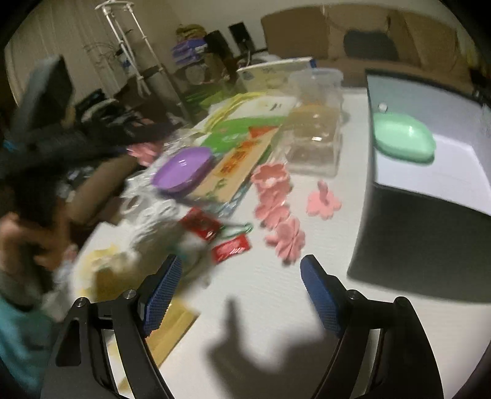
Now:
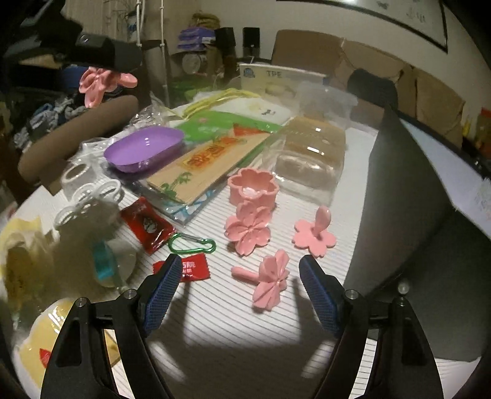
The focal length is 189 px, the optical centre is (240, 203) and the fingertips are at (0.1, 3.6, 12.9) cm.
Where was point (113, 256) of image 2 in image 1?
[183, 252]
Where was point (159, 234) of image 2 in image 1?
[212, 228]
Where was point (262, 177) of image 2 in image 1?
[277, 168]
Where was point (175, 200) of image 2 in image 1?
[218, 202]
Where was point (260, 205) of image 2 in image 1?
[275, 190]
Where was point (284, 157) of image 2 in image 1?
[292, 147]
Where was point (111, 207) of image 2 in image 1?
[172, 220]
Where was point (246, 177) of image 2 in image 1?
[265, 171]
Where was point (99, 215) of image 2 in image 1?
[164, 228]
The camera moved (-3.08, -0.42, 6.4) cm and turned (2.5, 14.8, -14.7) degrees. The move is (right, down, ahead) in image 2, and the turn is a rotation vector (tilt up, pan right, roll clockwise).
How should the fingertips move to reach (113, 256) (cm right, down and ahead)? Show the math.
In image 1: (183, 252)
Lens distortion: too large to triangulate
Estimated depth ≈ 11.6 cm
Right of the camera ≈ -9.7 cm
Down from the camera ≈ 4.0 cm
Offset = (right, down, depth) - fingertips = (-9.7, 4.0, 11.6) - (0.1, 3.6, 12.9) = (-9.8, 0.4, -1.3) cm
If I closed now, would that point be between the fingertips? no
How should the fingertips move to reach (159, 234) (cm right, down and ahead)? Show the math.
In image 1: (212, 228)
Lens distortion: too large to triangulate
Estimated depth ≈ 16.0 cm
Right of the camera ≈ -7.4 cm
Down from the camera ≈ 2.8 cm
Offset = (right, down, depth) - fingertips = (-7.4, 2.8, 16.0) - (0.1, 3.6, 12.9) = (-7.5, -0.8, 3.1) cm
If I closed now, would that point be between the fingertips? no
